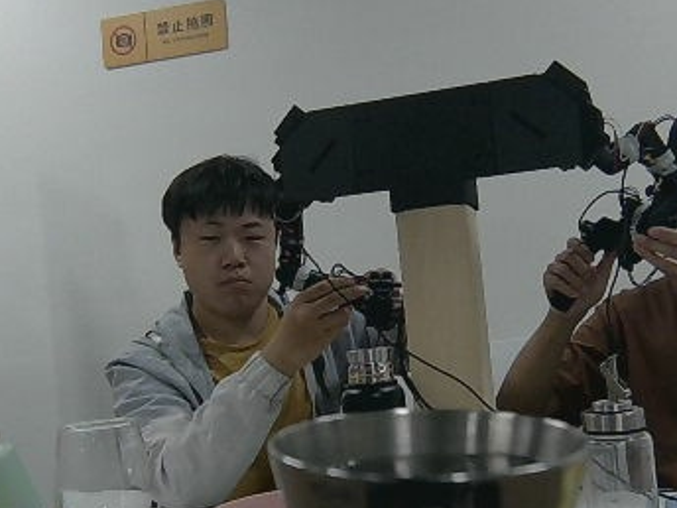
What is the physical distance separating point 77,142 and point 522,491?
8.939 feet

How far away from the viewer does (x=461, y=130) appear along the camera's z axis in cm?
116.8

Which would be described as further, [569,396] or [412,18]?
[412,18]

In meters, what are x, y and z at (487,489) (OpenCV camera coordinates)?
(0.031, 0.049, 0.188)

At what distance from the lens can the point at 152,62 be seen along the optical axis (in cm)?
271.8

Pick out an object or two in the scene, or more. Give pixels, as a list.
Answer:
- wine glass (103,483)

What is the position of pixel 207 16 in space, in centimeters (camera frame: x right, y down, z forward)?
(-37.5, -68.0, 268.1)

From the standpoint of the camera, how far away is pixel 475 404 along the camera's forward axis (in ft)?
3.809

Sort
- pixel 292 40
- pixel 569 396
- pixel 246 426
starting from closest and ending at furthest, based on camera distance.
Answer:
1. pixel 246 426
2. pixel 569 396
3. pixel 292 40

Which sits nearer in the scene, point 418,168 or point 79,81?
point 418,168

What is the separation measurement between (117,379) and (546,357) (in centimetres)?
68.2

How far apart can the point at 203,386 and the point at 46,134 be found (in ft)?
5.256

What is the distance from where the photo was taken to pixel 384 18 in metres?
2.544

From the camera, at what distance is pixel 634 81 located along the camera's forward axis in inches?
92.82

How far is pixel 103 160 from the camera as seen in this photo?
2.738 m

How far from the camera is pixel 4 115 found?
283.4 cm

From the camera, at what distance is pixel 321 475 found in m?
0.199

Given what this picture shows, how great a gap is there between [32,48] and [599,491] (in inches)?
99.01
